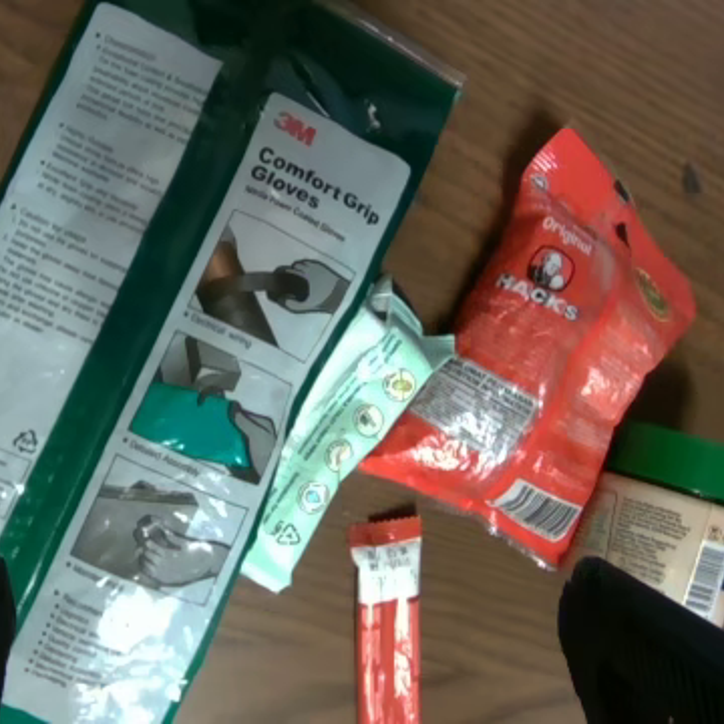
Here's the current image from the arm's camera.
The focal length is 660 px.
If the box drawn around the green glove package is expanded until it covers the mint packet @ (350, 435) too, which vertical edge of the box stays where it was, the left or right one? Answer: Left
After swapping the positions of the green-lidded jar and the mint packet @ (350, 435) in an editor, which side of the green-lidded jar is the mint packet @ (350, 435) on, left or right? Answer: Right
For a grab at the centre of this view, which way would the grab be too far relative to the red snack bag @ (550, 344), right or left? Answer: Left
If you sort the red stick packet @ (385, 616) and the green glove package by negative x ascending, which is at index 0, the green glove package or the red stick packet @ (385, 616)? Answer: The red stick packet
Which way should I push the red stick packet @ (385, 616) to get it closer to the green-lidded jar: left or right, from the camera's view? Answer: Right
After rotating the image 180 degrees, would the green glove package be shown higher than the mint packet @ (350, 435)? Answer: No
